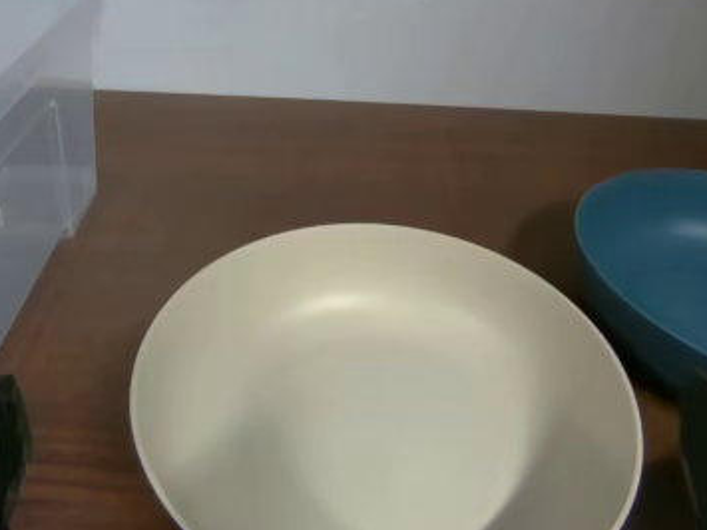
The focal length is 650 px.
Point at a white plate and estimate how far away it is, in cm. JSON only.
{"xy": [381, 391], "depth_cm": 31.4}
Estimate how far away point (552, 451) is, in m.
0.276
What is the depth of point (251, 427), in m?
0.291
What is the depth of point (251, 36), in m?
0.595
